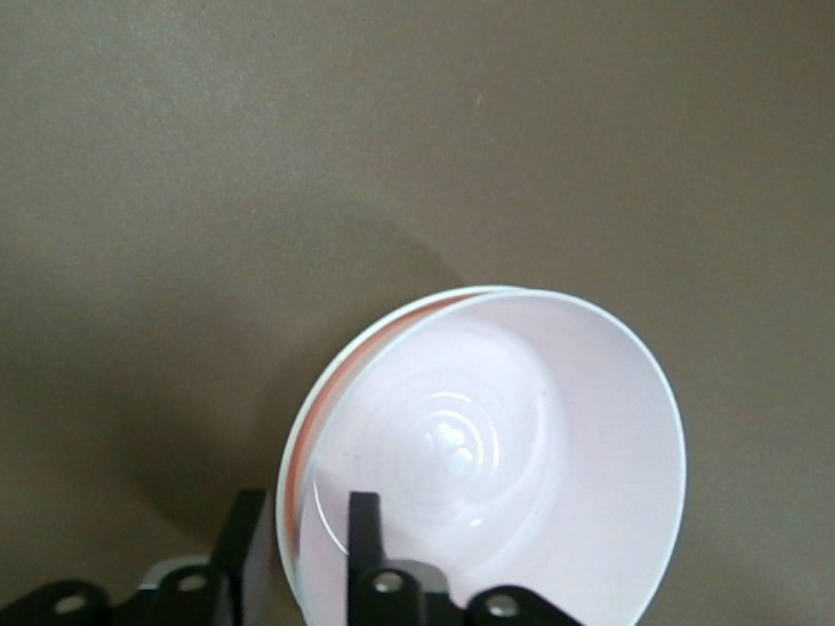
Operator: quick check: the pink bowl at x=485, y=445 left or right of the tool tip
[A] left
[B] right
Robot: [B] right
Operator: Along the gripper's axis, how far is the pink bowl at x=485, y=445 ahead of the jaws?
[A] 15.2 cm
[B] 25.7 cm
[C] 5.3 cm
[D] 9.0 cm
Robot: [C] 5.3 cm
